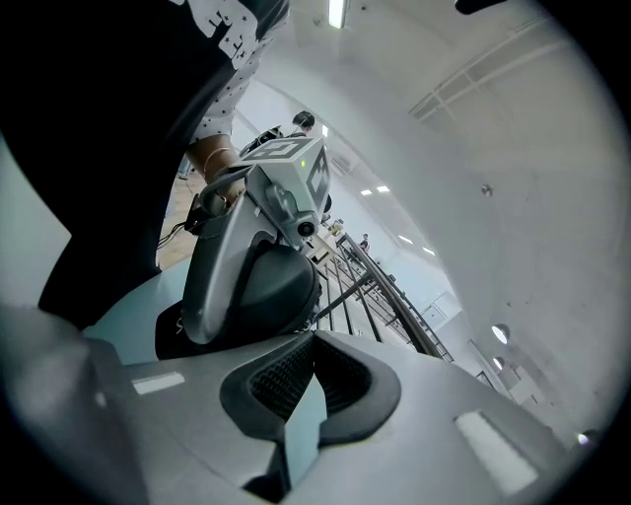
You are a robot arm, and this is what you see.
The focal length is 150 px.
The surface at 346,175 and the surface at 372,276 sit about 680.5 cm from each other.
Depth-wise, of the surface at 365,139 and the surface at 346,175, the nearer is the surface at 365,139.
The surface at 328,177 lies at roughly 17.2 cm from the camera.
Between the surface at 372,276 and the surface at 251,304, the one that comes first in depth is the surface at 251,304.
